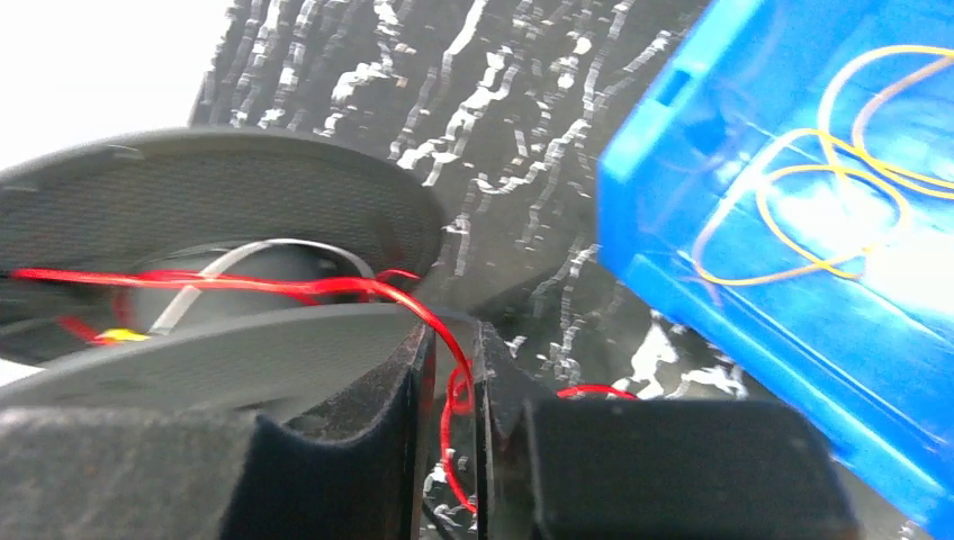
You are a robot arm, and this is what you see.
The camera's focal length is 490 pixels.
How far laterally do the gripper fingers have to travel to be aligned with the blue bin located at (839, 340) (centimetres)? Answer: right by 16.4cm
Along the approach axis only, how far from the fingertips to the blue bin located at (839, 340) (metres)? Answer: 0.027m
